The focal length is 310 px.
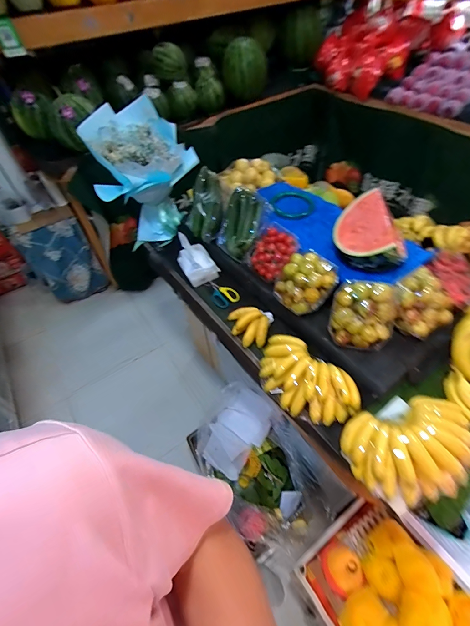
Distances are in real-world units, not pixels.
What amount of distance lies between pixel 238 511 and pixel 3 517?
1176mm

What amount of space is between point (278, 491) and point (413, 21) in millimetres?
2590

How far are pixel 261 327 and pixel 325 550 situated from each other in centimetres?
64.7

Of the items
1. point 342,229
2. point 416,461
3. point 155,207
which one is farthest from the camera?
point 155,207

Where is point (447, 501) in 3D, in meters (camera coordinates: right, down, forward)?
(0.405, 0.359, 0.592)

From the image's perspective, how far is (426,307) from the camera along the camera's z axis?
711mm

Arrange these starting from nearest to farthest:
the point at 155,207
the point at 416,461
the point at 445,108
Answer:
the point at 416,461 < the point at 155,207 < the point at 445,108

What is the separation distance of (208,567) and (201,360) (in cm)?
156.3

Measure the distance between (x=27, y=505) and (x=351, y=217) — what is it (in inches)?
33.60

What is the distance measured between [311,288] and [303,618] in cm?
121.8

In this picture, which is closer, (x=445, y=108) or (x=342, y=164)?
(x=445, y=108)

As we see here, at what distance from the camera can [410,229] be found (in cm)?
96.9

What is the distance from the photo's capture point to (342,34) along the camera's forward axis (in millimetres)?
2052

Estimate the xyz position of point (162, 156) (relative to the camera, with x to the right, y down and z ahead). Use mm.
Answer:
(-243, -525, 1037)

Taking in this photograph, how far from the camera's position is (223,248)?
105.8 centimetres

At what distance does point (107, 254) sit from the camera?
2.193 metres

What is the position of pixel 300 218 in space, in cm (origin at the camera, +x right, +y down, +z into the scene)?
(21.4, -31.1, 101.4)

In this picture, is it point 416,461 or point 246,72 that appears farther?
point 246,72

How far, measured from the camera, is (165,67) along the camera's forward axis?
1.720 metres

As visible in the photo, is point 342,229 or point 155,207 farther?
point 155,207

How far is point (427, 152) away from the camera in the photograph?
6.169 ft

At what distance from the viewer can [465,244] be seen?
892 millimetres

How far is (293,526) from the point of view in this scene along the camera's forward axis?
3.660 ft
